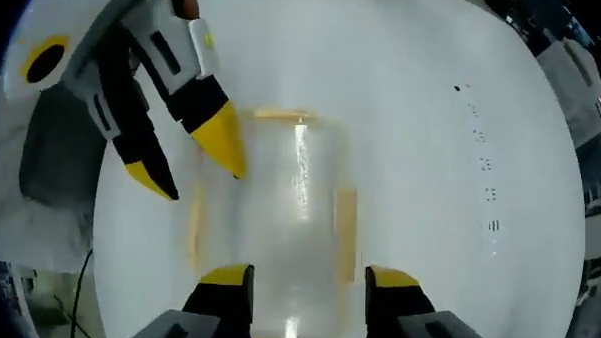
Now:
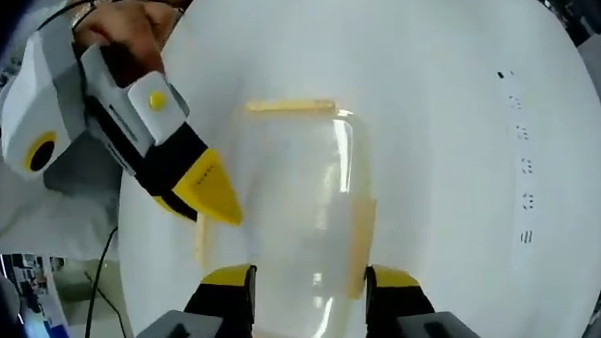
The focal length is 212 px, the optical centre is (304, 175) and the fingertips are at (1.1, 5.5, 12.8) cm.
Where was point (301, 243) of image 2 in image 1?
[290, 243]
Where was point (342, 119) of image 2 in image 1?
[322, 125]
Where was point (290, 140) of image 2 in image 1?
[275, 144]
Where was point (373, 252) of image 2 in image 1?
[358, 248]
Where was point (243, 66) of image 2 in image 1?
[227, 76]
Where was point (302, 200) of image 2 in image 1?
[289, 201]
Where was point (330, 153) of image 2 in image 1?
[312, 155]
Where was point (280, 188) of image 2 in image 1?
[267, 190]
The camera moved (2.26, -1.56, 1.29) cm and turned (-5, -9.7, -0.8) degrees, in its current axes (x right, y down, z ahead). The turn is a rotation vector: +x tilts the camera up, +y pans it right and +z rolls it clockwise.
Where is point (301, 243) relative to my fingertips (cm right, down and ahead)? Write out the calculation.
Match in image 1: (290, 243)
Lens distortion: small
With the camera's turn undone = (290, 243) rotated by (5, 9.7, 0.8) degrees = (325, 223)
Shift in x = 325 - 301 = 24 px
Pixels from centre = 325 - 304 = 21 px
Depth = (focal length * move right - pixels from centre * move ahead) / shift = (212 * 2.26 - 21 * 1.29) / 24 = (479.12 - 27.09) / 24 = 452.03 / 24 = 18.8 cm
Right of the camera: about -0.3 cm
Down from the camera: about 6.3 cm
From the fingertips = (right, down, depth) - fingertips = (-0.3, 6.3, 18.8) - (1.1, 5.5, 12.8) = (-1.4, 0.8, 6.0) cm
If I closed now, would that point be between the fingertips? no
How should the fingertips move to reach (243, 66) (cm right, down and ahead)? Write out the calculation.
Match in image 1: (227, 76)
Lens distortion: too large to triangulate
Estimated depth: about 24.4 cm
Right of the camera: about -8.1 cm
Down from the camera: about -14.3 cm
From the fingertips = (right, down, depth) - fingertips = (-8.1, -14.3, 24.4) - (1.1, 5.5, 12.8) = (-9.2, -19.8, 11.6) cm
If I closed now, would that point be between the fingertips? no
